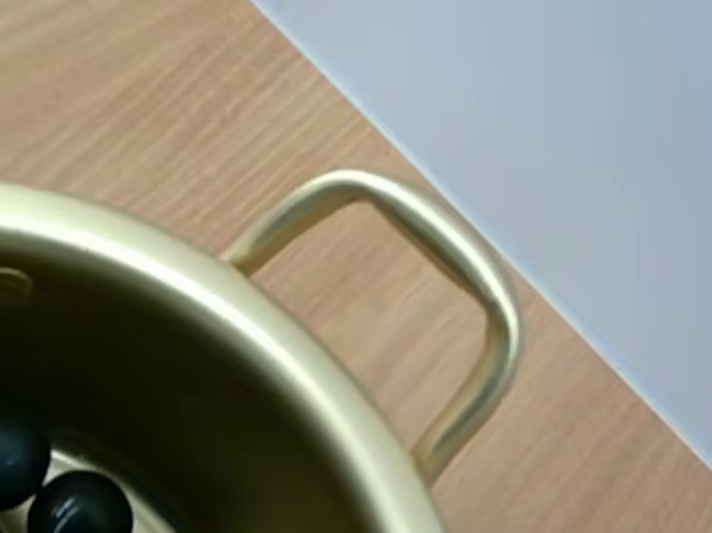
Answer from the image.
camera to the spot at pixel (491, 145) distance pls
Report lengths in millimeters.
295 millimeters.
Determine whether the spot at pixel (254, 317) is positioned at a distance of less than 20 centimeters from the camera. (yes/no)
Yes.
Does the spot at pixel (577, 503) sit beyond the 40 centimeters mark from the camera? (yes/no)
No.
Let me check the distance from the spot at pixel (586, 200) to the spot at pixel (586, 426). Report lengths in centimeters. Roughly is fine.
8 centimeters.
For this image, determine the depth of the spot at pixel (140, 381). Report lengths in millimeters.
155 millimeters.
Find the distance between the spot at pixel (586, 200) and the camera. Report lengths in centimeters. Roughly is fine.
30 centimeters.
